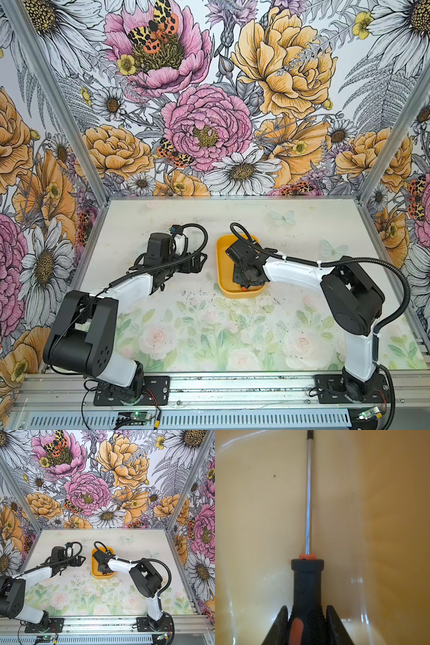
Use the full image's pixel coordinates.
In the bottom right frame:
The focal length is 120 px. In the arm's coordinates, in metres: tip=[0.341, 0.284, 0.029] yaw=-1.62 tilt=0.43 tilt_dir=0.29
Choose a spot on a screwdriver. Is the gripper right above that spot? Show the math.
Screwdriver: at (307, 578)
Where the gripper would land: (306, 610)
Offset right in the picture ≈ 0.002 m
Offset up in the picture ≈ 0.026 m
Picture right, in the arm's axes = (cos(yaw), sin(yaw)) = (cos(-1.62), sin(-1.62)) = (-0.049, -0.999)
Picture up, in the arm's axes = (-sin(yaw), cos(yaw)) = (0.999, -0.049)
Move = offset right * picture right + offset up * picture up = 0.002 * (-0.049, -0.999) + 0.026 * (0.999, -0.049) = (0.026, -0.003) m
Target = tip + move = (0.341, 0.284) + (0.026, -0.003) = (0.367, 0.281) m
Distance to move = sqrt(0.026^2 + (-0.003)^2) = 0.026 m
Lined up (within 0.02 m)? 0.026 >= 0.02, so no
